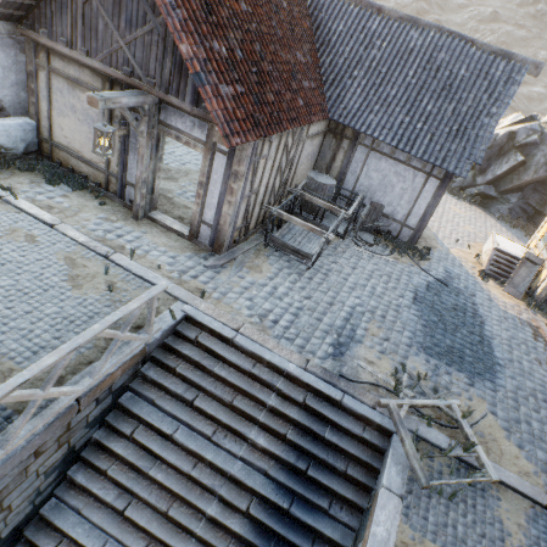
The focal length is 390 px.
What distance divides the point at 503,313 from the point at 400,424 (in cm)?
644

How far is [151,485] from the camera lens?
668 cm

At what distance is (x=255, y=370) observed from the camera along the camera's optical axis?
7160 millimetres

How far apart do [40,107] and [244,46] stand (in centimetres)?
531

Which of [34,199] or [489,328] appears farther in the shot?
[489,328]

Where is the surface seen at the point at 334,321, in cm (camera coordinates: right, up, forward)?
(137, -105, 860)

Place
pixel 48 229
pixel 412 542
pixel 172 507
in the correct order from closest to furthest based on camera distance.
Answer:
pixel 412 542 → pixel 172 507 → pixel 48 229

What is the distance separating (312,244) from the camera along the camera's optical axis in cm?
1082

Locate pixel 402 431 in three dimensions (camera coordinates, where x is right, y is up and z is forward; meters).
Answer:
(2.18, -2.66, 6.45)

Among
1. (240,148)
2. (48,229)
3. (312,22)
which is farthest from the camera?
(312,22)

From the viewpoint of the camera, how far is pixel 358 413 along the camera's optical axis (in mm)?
6800

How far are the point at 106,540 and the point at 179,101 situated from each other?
7.63 metres

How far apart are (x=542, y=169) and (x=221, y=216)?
16676 millimetres

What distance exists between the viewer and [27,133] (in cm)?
1005

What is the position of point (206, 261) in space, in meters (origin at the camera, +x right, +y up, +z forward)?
(-1.51, 0.29, 9.11)

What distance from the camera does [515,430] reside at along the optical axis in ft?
24.2

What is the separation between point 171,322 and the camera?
7363 millimetres

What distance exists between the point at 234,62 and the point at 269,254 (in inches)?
174

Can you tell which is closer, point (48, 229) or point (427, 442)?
point (427, 442)

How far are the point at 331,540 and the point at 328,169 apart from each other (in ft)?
33.1

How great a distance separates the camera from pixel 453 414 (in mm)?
7069

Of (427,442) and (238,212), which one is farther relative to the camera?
(238,212)

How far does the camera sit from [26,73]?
32.1ft
